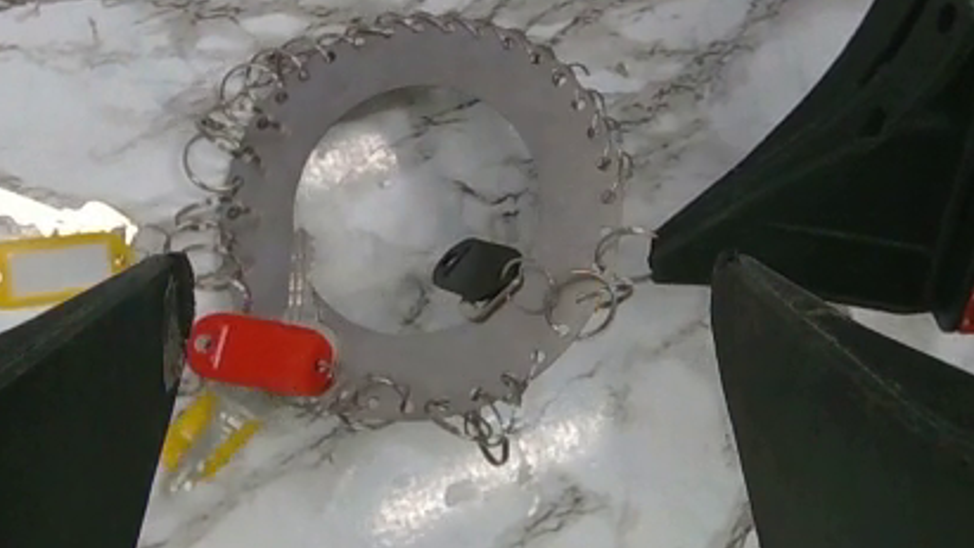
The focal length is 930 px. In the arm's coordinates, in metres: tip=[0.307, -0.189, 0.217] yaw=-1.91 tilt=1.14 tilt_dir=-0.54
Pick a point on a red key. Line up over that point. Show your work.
Red key: at (261, 352)
Going straight down, the gripper lands at: (269, 325)
Offset right in the picture ≈ -0.002 m
Offset up in the picture ≈ -0.009 m
Picture right, in the arm's axes = (cos(yaw), sin(yaw)) = (cos(-1.91), sin(-1.91)) = (-0.333, -0.943)
Picture up, in the arm's axes = (-sin(yaw), cos(yaw)) = (0.943, -0.333)
Move = offset right × picture right + offset up × picture up = -0.002 × (-0.333, -0.943) + (-0.009) × (0.943, -0.333) = (-0.008, 0.005) m
New position = tip + move = (0.307, -0.189) + (-0.008, 0.005) = (0.299, -0.184) m
Distance to move = √((-0.008)² + 0.005²) = 0.009 m
Lined up before the move (within 0.02 m)? 0.009 < 0.02, so yes
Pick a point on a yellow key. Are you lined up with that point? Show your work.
Yellow key: at (50, 269)
Going straight down, the gripper lands at: (269, 325)
Offset right in the picture ≈ -0.067 m
Offset up in the picture ≈ 0.018 m
Picture right, in the arm's axes = (cos(yaw), sin(yaw)) = (cos(-1.91), sin(-1.91)) = (-0.333, -0.943)
Picture up, in the arm's axes = (-sin(yaw), cos(yaw)) = (0.943, -0.333)
Move = offset right × picture right + offset up × picture up = -0.067 × (-0.333, -0.943) + 0.018 × (0.943, -0.333) = (0.039, 0.057) m
New position = tip + move = (0.307, -0.189) + (0.039, 0.057) = (0.346, -0.132) m
Distance to move = √(0.039² + 0.057²) = 0.069 m
Lined up (within 0.02 m)? 0.069 ≥ 0.02, so no
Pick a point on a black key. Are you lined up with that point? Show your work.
Black key: at (477, 274)
Going straight down, the gripper lands at: (269, 325)
Offset right in the picture ≈ 0.069 m
Offset up in the picture ≈ 0.018 m
Picture right, in the arm's axes = (cos(yaw), sin(yaw)) = (cos(-1.91), sin(-1.91)) = (-0.333, -0.943)
Picture up, in the arm's axes = (-sin(yaw), cos(yaw)) = (0.943, -0.333)
Move = offset right × picture right + offset up × picture up = 0.069 × (-0.333, -0.943) + 0.018 × (0.943, -0.333) = (-0.006, -0.071) m
New position = tip + move = (0.307, -0.189) + (-0.006, -0.071) = (0.301, -0.260) m
Distance to move = √((-0.006)² + (-0.071)²) = 0.071 m
Lined up (within 0.02 m)? 0.071 ≥ 0.02, so no
